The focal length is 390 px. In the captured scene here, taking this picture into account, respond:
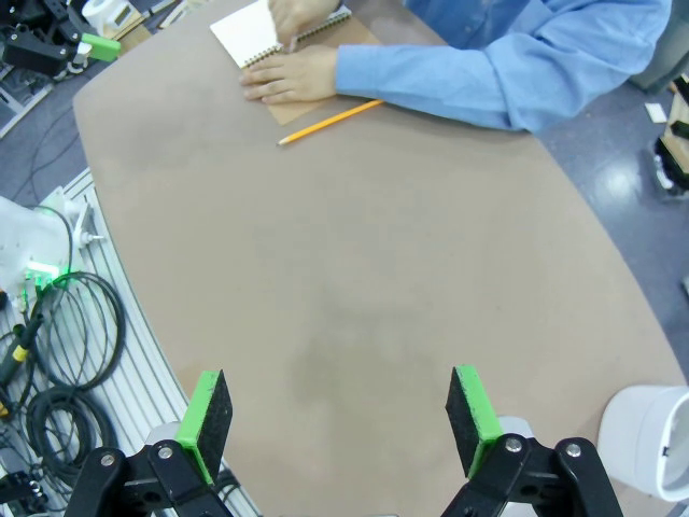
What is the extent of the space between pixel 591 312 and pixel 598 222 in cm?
13.1

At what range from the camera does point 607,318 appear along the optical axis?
0.445m

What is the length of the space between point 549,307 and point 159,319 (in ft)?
1.668

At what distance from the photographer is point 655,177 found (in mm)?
1409

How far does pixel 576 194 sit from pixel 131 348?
76.3 cm

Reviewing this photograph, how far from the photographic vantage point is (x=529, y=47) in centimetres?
41.3

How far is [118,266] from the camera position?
2.153 ft

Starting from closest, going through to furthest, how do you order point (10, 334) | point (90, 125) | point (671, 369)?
point (671, 369), point (90, 125), point (10, 334)

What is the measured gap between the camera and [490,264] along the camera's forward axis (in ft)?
1.540

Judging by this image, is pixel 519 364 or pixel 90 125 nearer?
pixel 519 364

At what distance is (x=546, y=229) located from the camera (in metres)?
0.474

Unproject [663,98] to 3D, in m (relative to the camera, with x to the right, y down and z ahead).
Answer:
(1.779, -0.953, 1.497)

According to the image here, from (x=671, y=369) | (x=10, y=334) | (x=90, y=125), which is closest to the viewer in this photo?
(x=671, y=369)

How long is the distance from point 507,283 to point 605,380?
7.81 inches

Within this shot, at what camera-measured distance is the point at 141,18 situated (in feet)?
4.704

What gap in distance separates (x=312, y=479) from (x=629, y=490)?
455mm

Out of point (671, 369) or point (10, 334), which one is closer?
point (671, 369)

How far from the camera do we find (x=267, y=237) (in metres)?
0.492

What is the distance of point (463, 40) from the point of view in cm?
57.7

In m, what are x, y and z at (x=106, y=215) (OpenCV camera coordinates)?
(-0.363, -0.081, 0.515)

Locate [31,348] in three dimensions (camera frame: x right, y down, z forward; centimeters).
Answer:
(-61.0, 15.4, 57.7)

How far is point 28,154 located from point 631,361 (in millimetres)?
2771

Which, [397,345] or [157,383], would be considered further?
[157,383]
